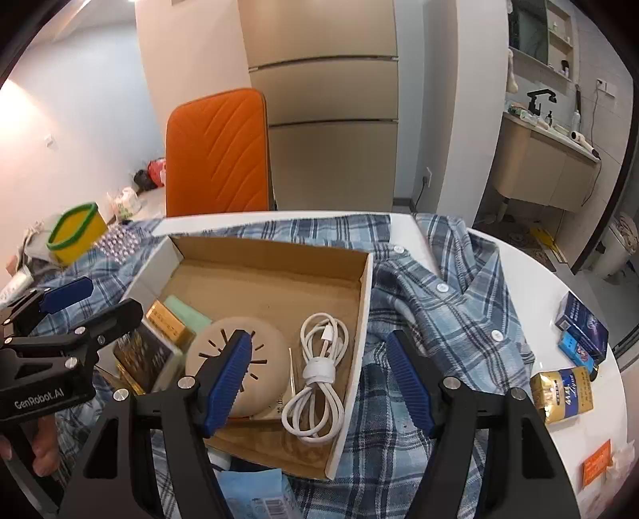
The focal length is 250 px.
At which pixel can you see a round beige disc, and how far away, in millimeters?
(271, 378), 147 millimeters

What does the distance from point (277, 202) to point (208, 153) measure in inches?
22.30

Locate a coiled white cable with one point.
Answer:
(319, 375)

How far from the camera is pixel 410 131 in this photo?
3.917 ft

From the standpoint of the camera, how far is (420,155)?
4.082 ft

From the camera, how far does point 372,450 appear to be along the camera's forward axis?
13.5 cm

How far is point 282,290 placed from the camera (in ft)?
0.791

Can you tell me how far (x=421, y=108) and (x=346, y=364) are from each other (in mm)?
1428

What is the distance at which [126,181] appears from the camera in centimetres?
209.1

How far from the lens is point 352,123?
2.497ft

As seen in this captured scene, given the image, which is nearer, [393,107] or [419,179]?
[393,107]

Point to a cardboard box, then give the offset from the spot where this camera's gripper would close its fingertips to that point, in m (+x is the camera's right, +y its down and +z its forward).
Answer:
(366, 303), offset (0.033, -0.012, 0.049)

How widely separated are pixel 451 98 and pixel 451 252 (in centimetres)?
89.2

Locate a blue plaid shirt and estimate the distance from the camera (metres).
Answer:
(451, 303), 0.197 metres

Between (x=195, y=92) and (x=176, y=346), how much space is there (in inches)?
61.31

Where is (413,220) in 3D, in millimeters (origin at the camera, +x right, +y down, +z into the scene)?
(128, -67, 314)

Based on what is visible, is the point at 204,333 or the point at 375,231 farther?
the point at 375,231

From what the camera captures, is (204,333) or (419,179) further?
(419,179)

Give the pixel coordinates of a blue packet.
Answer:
(255, 495)

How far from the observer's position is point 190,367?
15.3 cm

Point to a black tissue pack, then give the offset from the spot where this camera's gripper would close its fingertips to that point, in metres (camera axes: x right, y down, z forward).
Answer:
(144, 355), offset (-0.141, 0.032, 0.022)

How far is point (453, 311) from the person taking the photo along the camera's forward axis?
18.7 centimetres

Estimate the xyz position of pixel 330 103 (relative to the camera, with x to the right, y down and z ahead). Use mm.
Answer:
(40, -575, 713)
